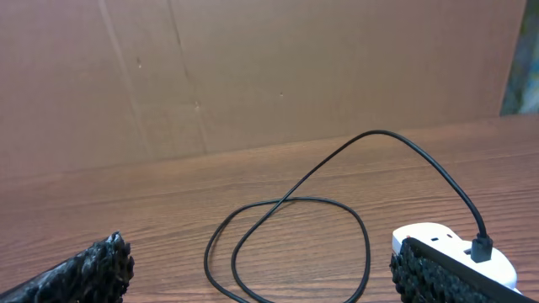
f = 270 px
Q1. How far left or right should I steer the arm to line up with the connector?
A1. To be in line with the connector, the fingertips should slide 17.0 cm to the right.

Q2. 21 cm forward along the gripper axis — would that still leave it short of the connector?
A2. no

